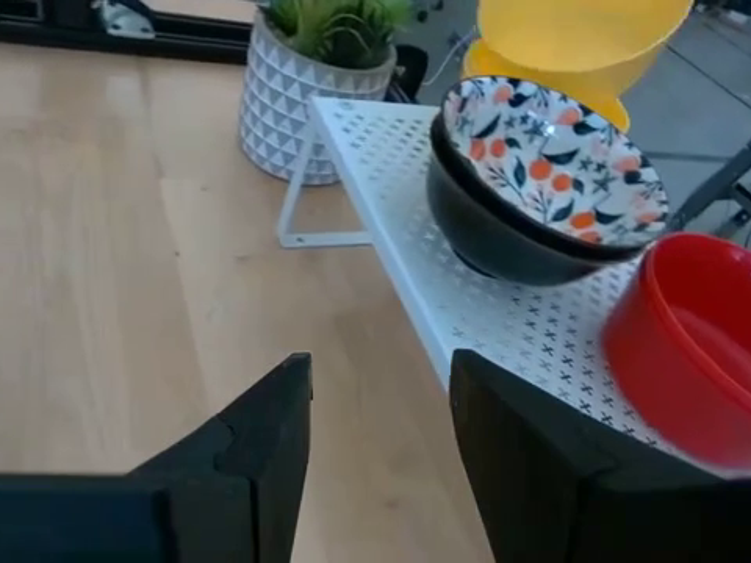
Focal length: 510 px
### Would lifting the patterned bowl at (556, 164) straight up in the picture leave it on the right side of the image?
Yes.

### To slide the patterned bowl at (556, 164) toward the centre of the photo, which side of it should you push on, right or left?
Right.

